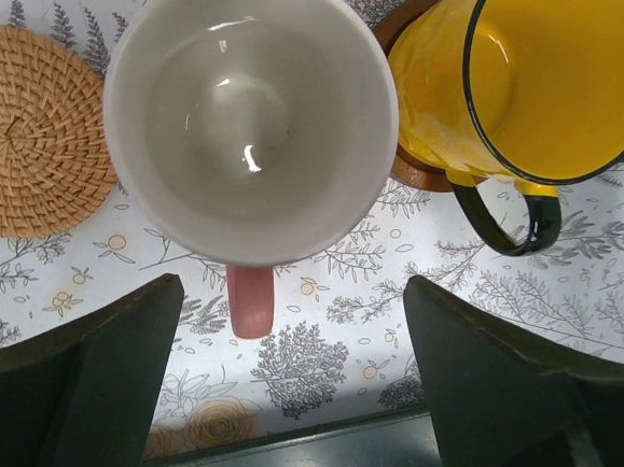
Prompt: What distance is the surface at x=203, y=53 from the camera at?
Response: Around 13.2 cm

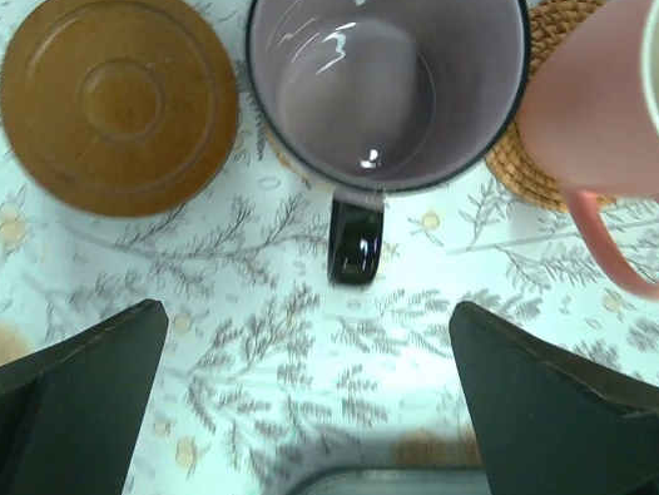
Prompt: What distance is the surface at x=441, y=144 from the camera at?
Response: Around 19.8 cm

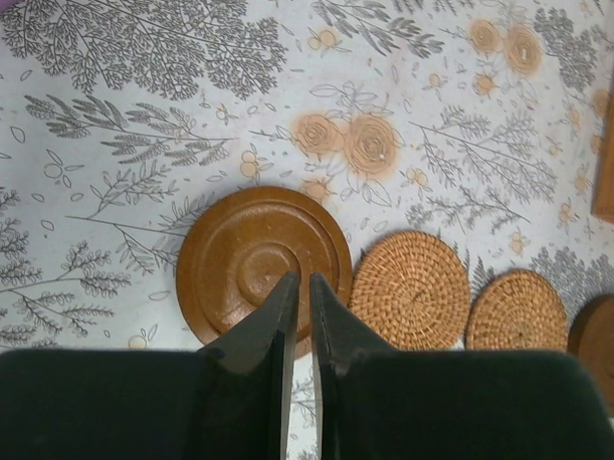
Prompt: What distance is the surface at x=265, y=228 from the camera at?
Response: Around 23.8 cm

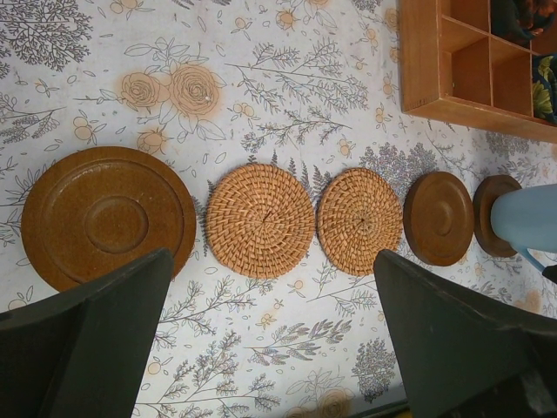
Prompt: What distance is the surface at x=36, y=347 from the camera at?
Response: Around 6.7 cm

